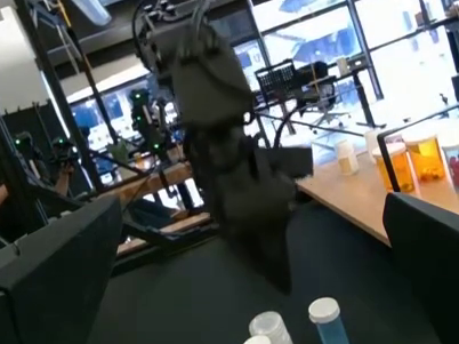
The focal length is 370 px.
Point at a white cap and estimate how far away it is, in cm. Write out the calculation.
Pixel: (323, 308)
Edges: (310, 313), (338, 307)
Apparent span = sqrt((338 - 310)^2 + (313 - 307)^2) = 29 px
True span: about 2.5 cm
Depth = focal length * true span / apparent span = 370 * 2.5 / 29 = 31.9 cm
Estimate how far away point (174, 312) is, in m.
0.554
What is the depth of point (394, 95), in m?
4.217
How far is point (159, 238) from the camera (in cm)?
78.4
